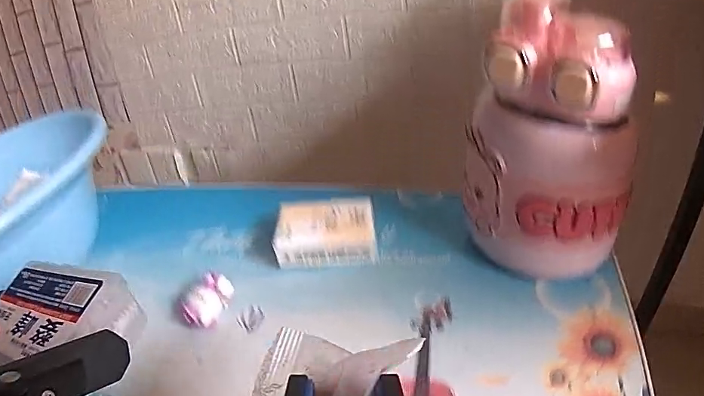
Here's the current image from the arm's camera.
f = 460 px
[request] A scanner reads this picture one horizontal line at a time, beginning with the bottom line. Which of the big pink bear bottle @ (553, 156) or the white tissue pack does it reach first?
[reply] The white tissue pack
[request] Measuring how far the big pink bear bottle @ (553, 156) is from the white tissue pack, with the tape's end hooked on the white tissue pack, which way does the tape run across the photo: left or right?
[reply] Right
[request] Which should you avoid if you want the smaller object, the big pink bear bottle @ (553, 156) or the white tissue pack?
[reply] The big pink bear bottle
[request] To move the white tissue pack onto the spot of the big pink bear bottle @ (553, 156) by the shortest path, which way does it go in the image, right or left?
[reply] Right
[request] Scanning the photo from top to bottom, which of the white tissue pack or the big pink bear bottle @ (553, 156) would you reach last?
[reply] The white tissue pack
